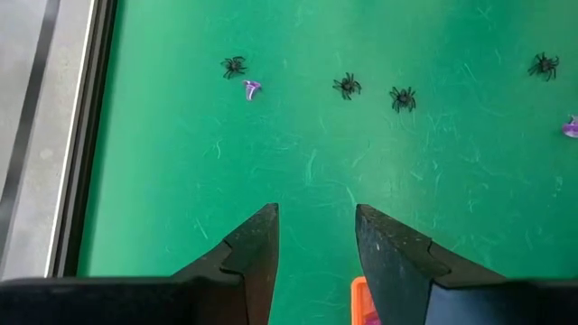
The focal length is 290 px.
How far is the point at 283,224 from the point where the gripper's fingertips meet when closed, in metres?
0.22

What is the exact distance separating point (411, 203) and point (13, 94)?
73.98 inches

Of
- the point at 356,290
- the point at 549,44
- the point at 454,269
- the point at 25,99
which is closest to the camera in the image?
the point at 454,269

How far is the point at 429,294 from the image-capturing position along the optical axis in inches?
2.35

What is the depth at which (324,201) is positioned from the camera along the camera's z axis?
0.32 meters

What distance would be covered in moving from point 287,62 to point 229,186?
166 millimetres

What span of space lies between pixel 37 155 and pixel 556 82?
1.77 metres

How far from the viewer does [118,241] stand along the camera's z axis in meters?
0.34

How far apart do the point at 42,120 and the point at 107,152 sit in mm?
1381

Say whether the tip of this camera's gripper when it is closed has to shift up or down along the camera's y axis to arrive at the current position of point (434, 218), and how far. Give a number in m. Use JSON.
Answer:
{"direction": "down", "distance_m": 0.037}

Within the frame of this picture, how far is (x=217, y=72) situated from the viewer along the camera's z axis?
1.208 feet

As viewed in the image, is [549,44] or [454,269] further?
[549,44]

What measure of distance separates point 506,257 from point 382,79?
0.748ft

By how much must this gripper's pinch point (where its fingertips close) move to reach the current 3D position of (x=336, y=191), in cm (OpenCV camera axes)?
(3.9, 1.0, 21.3)

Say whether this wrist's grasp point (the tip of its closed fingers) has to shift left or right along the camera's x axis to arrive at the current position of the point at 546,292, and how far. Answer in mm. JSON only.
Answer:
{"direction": "right", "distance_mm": 21}

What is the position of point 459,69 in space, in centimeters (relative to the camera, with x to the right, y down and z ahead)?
(19.3, -11.0, 33.4)

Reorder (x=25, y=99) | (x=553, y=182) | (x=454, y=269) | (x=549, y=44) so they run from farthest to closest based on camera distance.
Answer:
(x=25, y=99) → (x=549, y=44) → (x=553, y=182) → (x=454, y=269)

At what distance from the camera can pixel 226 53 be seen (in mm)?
372

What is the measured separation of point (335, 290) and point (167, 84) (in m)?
0.32

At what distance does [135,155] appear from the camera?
1.174 ft

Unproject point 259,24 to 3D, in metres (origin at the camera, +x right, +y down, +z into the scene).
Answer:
(-0.041, -0.181, 0.376)

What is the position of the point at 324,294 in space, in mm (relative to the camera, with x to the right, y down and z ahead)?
(34, 135, 303)

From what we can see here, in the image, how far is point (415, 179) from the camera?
31.6 cm

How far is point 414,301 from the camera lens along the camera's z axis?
6.6cm

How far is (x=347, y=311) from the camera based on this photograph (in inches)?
11.70
